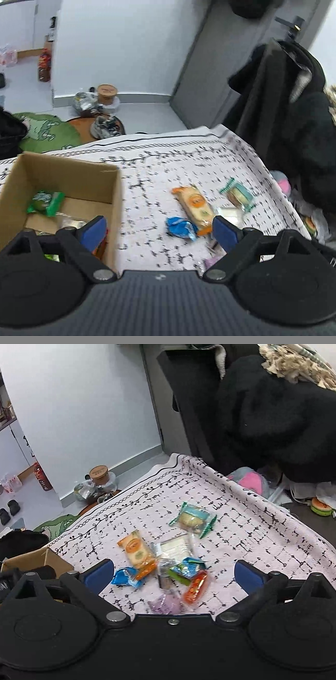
Q: What's the depth to the green packet at [44, 203]?
A: 0.237 meters.
Q: How far does the spot at pixel [296, 174] lie from the point of view of this shot?
A: 0.437 meters.
Q: what depth is the open cardboard box at [63, 178] at
A: 0.251 meters.
Q: Along the optical axis, what's the offset from the patterned tablecloth at [151, 165] to the spot at pixel [154, 98]?
A: 1.070 meters.
Q: So how far is the green packet at [44, 203] from the spot at pixel [292, 209]?
A: 0.484 meters.
Q: Work out how far the spot at pixel [313, 223] is from the camera's viewpoint.
A: 0.437 meters.
Q: What's the depth of the spot at pixel [156, 87] in this frame?
A: 1.409 meters.
Q: is the spot at pixel [250, 235] closer than 0.2 meters to the camera
A: Yes.
